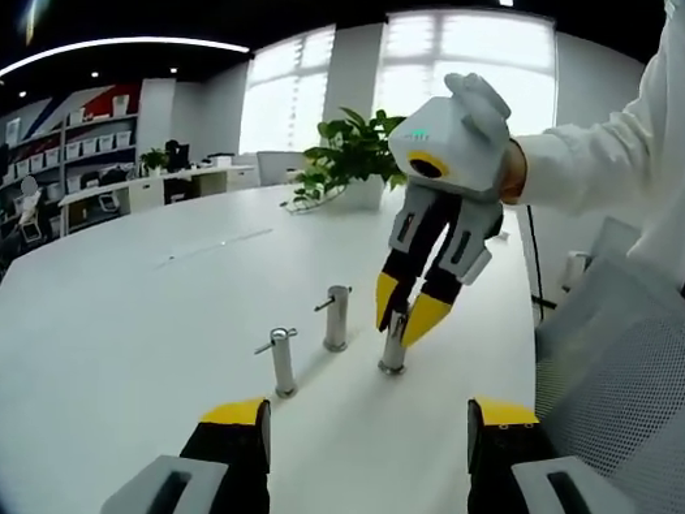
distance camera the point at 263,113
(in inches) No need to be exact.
approx. 140 inches
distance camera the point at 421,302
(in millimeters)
approx. 198 millimeters
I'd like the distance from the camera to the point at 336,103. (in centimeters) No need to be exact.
approx. 275 centimeters
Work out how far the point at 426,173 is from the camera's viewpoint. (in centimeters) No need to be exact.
approx. 17 centimeters
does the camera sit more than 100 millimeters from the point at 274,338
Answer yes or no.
yes
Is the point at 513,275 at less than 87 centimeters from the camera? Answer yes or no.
yes
